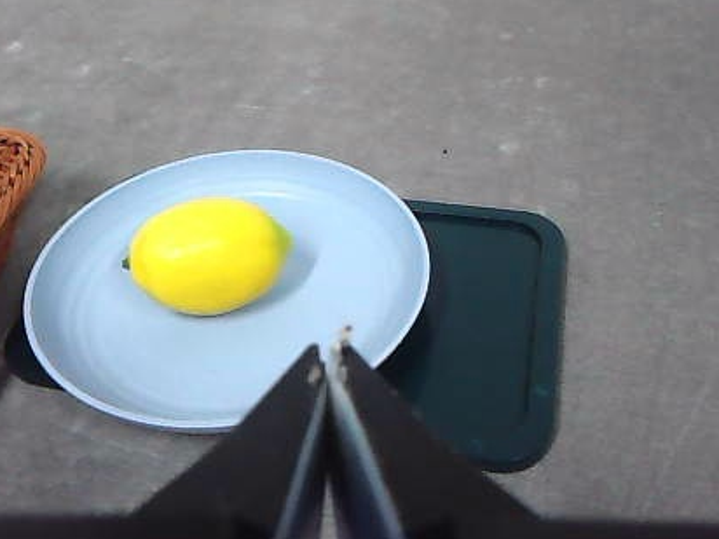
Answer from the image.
Query: Is a right pan the correct fix for the yellow lemon being off-centre?
Result: no
Query: To set a cup down right next to the yellow lemon, which side of the image should it go on, right or left?
Result: left
